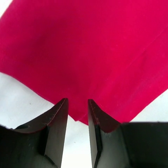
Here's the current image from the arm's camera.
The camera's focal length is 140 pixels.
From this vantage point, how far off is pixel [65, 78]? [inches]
6.7 in or so.
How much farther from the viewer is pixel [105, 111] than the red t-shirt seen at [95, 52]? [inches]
Approximately 1.5 in.
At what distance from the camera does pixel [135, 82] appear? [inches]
Looks like 7.7 in.
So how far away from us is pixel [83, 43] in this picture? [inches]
The camera is 6.2 in from pixel [83, 43].
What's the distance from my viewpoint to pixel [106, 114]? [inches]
3.8 in, roughly.
